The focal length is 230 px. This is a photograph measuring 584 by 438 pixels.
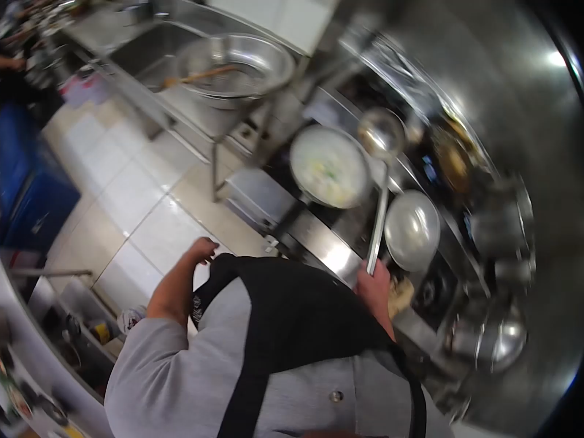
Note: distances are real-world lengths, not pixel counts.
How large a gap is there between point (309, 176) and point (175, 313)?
1.718 ft

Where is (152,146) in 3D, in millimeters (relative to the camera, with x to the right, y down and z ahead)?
(-969, -517, 1299)

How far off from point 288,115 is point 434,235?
0.78 metres

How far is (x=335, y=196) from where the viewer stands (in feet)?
2.27

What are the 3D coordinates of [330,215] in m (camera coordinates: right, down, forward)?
(0.124, -0.012, 0.719)

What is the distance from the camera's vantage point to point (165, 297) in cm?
34.7

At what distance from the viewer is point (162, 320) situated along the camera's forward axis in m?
0.28

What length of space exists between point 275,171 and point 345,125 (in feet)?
1.27

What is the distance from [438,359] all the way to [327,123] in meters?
1.31

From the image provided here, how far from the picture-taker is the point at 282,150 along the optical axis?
28.47 inches

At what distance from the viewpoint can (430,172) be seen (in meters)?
0.88

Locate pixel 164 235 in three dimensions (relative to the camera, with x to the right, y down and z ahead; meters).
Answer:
(-0.743, 0.099, 1.165)

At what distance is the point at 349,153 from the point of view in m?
0.73

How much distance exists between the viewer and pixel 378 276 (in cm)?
45.9

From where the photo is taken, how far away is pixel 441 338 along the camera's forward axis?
857 mm

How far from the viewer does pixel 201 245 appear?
59.5 cm

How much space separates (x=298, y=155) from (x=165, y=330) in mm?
588
